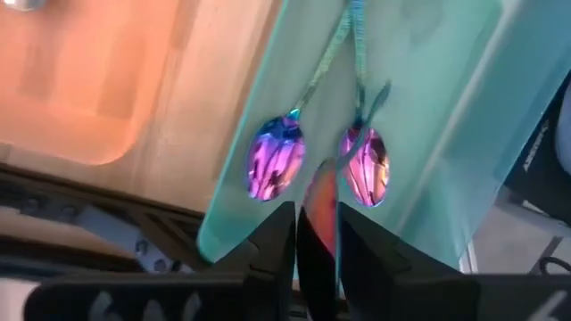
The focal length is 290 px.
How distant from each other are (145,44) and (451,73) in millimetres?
234

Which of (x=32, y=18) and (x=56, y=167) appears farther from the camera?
(x=56, y=167)

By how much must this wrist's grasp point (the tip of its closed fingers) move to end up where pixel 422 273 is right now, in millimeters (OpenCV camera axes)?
(17, 3, -52)

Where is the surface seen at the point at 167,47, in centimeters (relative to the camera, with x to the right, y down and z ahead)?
(-8.0, -7.7, 19.0)

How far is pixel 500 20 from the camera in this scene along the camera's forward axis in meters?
0.232

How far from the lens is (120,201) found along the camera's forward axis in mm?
199

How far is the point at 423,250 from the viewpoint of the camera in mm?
242

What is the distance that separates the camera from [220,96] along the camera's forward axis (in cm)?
20.7

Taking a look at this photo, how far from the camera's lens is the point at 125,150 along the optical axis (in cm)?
20.4

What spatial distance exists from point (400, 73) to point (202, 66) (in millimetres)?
151

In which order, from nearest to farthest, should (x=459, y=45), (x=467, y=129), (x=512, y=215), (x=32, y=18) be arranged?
(x=32, y=18) → (x=459, y=45) → (x=467, y=129) → (x=512, y=215)

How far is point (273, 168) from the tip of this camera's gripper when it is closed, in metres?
0.092

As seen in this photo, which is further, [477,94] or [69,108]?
[477,94]

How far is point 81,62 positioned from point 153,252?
0.129 metres

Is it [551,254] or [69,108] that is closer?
[69,108]

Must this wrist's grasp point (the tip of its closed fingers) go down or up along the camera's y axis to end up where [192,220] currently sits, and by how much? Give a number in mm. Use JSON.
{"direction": "down", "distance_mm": 23}

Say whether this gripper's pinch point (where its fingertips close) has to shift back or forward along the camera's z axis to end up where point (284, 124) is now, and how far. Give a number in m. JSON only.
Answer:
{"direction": "forward", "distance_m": 0.102}

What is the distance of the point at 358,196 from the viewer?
22.4cm

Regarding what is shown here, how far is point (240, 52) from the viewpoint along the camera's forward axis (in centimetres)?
20.1

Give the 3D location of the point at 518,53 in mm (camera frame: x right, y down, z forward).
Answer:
(189, -90, 234)

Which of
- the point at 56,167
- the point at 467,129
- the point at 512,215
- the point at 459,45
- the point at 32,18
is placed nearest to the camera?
the point at 32,18

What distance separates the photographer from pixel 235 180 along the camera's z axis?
8.89 inches

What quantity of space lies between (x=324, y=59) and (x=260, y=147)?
0.268 feet

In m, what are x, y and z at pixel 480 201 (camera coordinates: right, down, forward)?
(0.154, 0.031, 0.230)

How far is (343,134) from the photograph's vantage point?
0.767 feet

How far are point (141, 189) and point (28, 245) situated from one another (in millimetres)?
83

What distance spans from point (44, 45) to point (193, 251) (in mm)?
156
